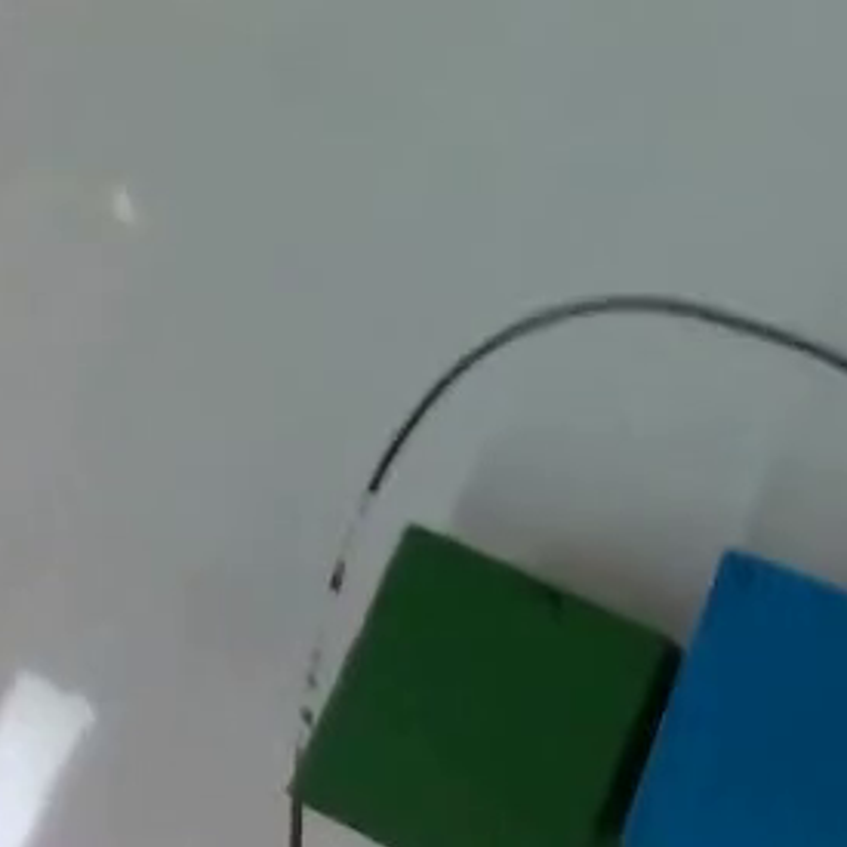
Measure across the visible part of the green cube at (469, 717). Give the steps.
Physical size ~ 5.4 cm
Edge pixels: (345, 662), (632, 790)
Size in the image = sqrt((632 - 345)**2 + (790 - 662)**2) = 314 px
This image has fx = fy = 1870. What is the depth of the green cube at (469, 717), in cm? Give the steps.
Depth = focal length * physical size / size in the image = 1870 * 5.4 / 314 = 32.2 cm
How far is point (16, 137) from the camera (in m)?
0.45
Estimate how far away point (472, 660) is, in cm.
32.0
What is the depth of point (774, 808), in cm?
29.9
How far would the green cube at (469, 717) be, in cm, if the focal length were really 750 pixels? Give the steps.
Depth = focal length * physical size / size in the image = 750 * 5.4 / 314 = 12.9 cm
